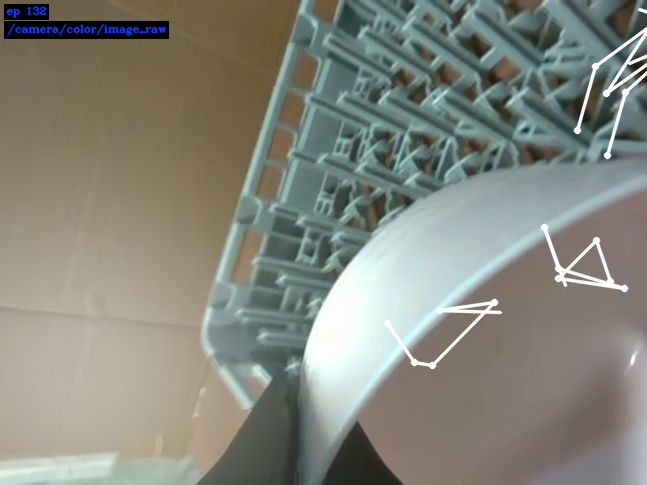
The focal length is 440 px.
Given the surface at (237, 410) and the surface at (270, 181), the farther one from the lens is the surface at (237, 410).
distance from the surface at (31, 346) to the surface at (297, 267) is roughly 14 inches
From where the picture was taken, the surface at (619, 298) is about 4 inches away.
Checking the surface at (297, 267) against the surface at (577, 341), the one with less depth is the surface at (577, 341).
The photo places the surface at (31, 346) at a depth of 20 inches.
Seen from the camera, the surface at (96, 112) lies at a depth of 20 inches.
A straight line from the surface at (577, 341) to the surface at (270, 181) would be 15 inches long.
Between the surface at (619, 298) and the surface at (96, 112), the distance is 22 inches.
